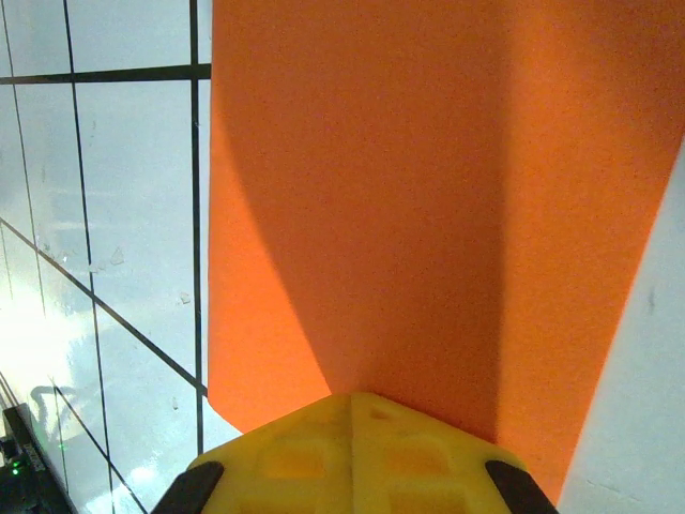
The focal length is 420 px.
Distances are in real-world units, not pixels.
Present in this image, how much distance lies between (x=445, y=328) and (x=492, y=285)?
0.041ft

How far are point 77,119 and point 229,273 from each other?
0.409 feet

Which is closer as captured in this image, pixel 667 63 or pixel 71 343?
pixel 667 63

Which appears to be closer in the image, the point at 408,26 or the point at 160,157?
the point at 408,26

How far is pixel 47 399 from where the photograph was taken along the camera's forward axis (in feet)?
1.06

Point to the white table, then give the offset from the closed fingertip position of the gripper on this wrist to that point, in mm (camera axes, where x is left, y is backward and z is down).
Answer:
(128,214), offset (84, -69, -52)

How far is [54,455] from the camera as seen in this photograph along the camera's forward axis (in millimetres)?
345

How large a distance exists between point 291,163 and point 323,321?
0.120ft

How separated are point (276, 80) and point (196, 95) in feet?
0.12

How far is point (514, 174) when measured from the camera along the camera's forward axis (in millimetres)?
64

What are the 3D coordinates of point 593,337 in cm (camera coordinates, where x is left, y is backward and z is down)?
(-3.6, -6.0, 1.1)

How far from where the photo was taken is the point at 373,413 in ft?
0.26

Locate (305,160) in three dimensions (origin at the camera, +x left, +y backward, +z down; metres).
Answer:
(0.008, -0.092, -0.022)

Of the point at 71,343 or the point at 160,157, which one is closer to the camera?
the point at 160,157

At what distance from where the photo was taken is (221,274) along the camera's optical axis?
0.404 feet

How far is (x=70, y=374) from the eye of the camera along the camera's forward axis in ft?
0.87

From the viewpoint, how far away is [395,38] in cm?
7.3

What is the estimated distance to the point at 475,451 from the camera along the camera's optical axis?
6.5 centimetres
